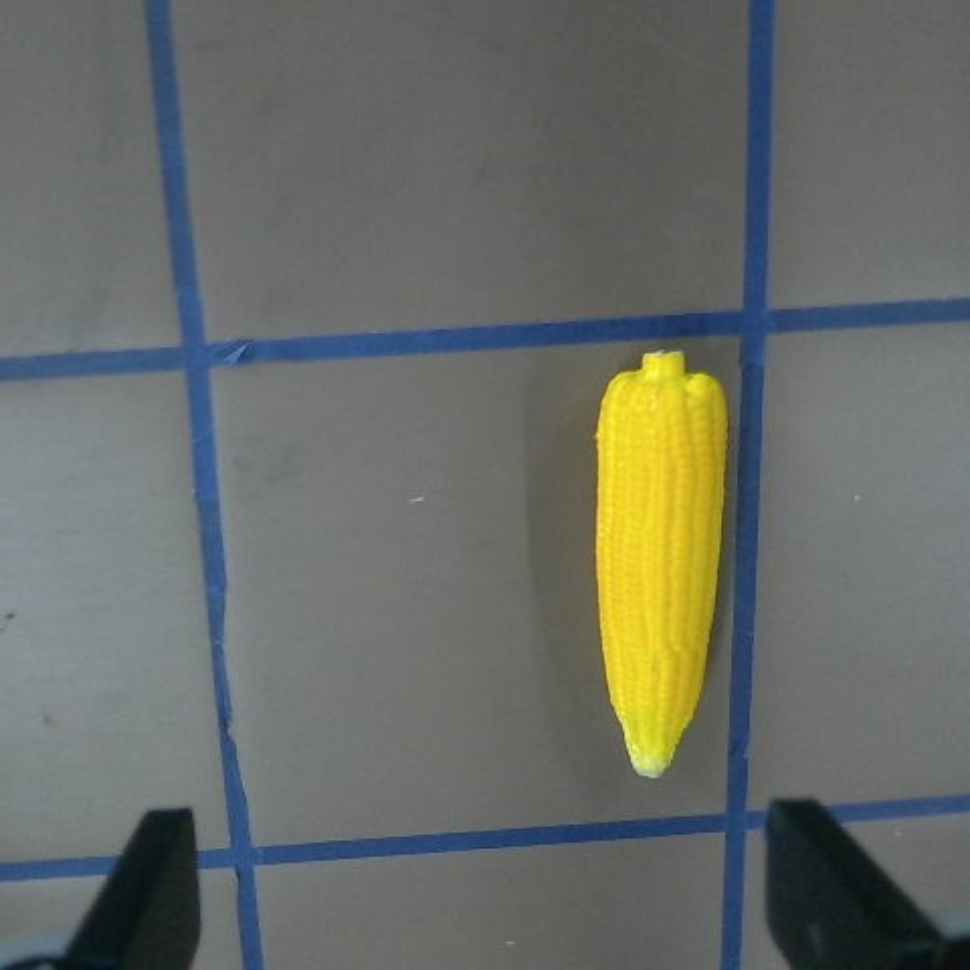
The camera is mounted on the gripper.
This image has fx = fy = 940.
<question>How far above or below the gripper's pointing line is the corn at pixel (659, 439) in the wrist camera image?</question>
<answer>up: 6 centimeters</answer>
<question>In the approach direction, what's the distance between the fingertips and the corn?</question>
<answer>21 centimeters</answer>
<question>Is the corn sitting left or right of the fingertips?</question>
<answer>right</answer>
